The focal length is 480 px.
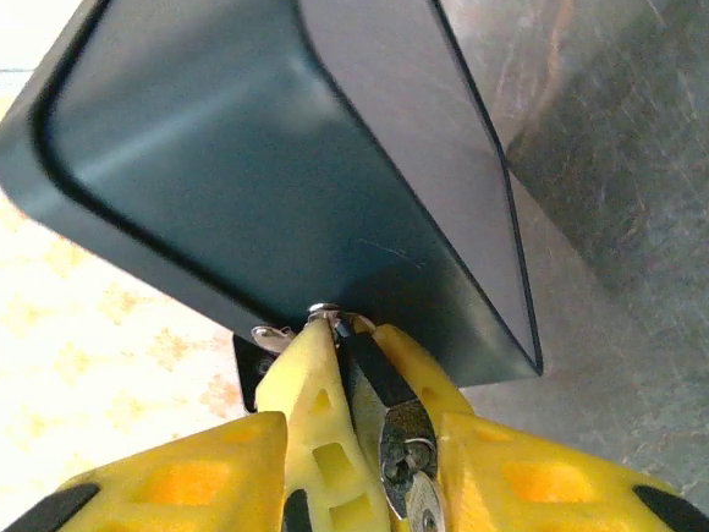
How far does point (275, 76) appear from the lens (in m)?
0.072

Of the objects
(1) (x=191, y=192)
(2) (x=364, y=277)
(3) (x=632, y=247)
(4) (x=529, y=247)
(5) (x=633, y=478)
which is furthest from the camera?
(4) (x=529, y=247)

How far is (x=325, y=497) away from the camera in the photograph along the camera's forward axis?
0.356ft

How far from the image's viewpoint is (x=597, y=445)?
0.661 feet

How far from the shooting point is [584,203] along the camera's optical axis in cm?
18.8

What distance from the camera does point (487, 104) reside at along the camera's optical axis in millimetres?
256

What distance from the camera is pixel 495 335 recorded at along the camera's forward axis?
0.449 ft

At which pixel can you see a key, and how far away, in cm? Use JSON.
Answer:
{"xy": [388, 387], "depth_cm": 9.8}

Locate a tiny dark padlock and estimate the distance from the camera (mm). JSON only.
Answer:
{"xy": [249, 362], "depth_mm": 198}

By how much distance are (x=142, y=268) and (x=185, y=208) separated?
0.024m

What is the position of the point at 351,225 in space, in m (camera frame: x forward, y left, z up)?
(0.099, 0.001, 0.008)

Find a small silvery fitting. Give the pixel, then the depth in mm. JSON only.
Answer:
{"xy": [322, 314], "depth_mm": 124}

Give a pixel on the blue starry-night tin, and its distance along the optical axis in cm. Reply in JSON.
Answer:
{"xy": [271, 160], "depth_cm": 8.5}

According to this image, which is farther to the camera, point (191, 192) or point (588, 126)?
point (588, 126)

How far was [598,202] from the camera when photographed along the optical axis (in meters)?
0.181

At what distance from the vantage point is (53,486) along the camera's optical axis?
0.616 m

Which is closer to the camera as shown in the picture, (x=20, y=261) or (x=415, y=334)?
(x=415, y=334)

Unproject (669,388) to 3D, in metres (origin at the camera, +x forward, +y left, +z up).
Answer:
(0.159, -0.106, -0.041)

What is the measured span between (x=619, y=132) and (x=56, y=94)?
0.554ft

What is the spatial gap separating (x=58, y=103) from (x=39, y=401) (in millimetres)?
670

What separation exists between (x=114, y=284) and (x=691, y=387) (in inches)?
26.29
